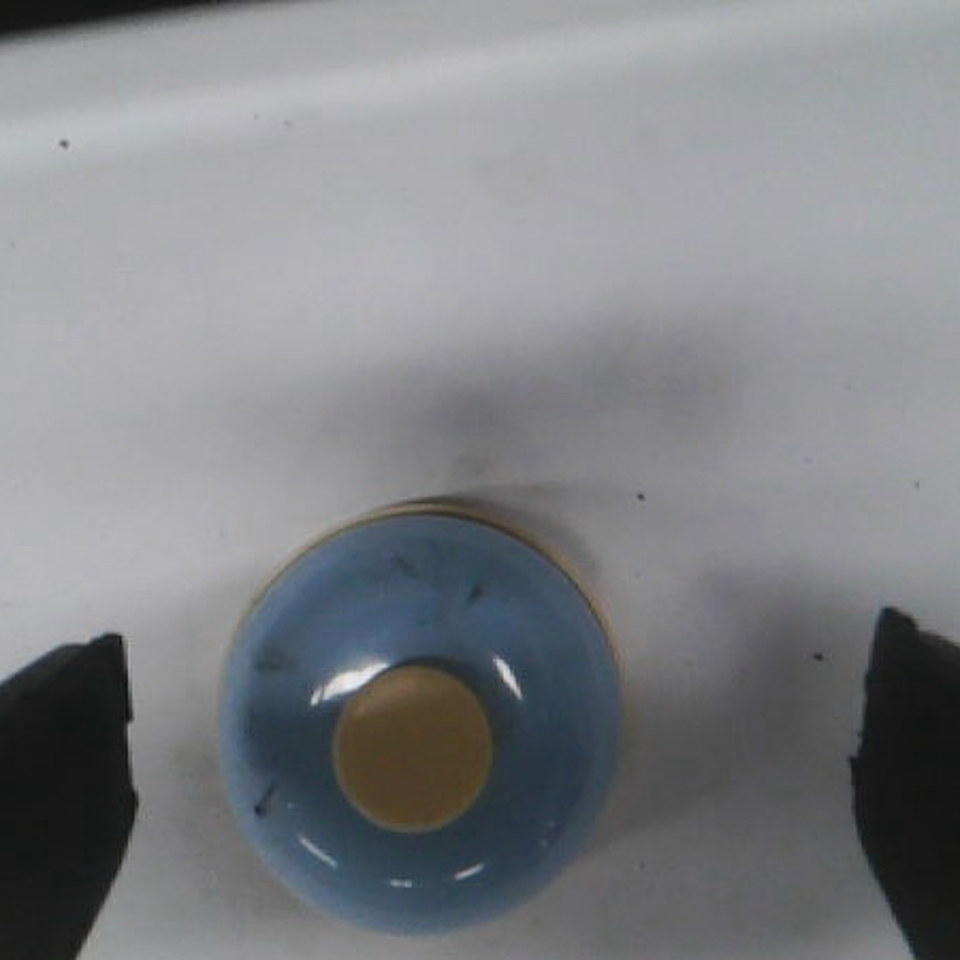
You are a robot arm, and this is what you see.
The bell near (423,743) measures 5.6 centimeters across.
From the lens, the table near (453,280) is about 18.1 centimeters away.
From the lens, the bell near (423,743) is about 13.5 centimeters away.
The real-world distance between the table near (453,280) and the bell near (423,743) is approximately 8.2 centimeters.
